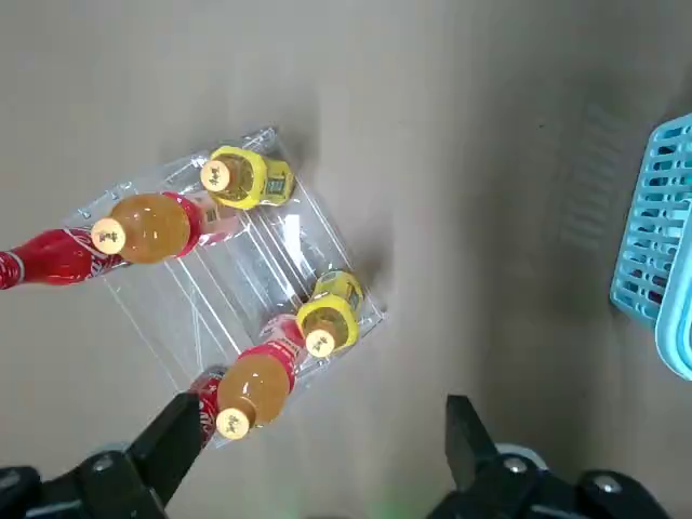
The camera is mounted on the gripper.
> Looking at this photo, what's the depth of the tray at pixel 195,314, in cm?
64.6 cm
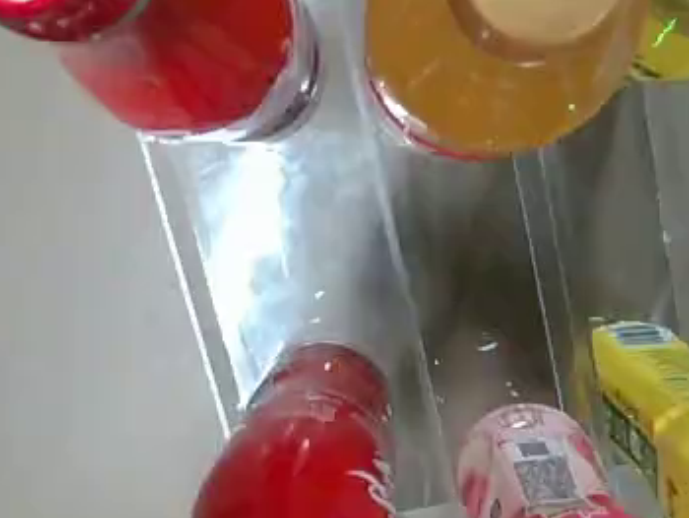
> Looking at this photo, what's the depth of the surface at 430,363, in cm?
44.0 cm
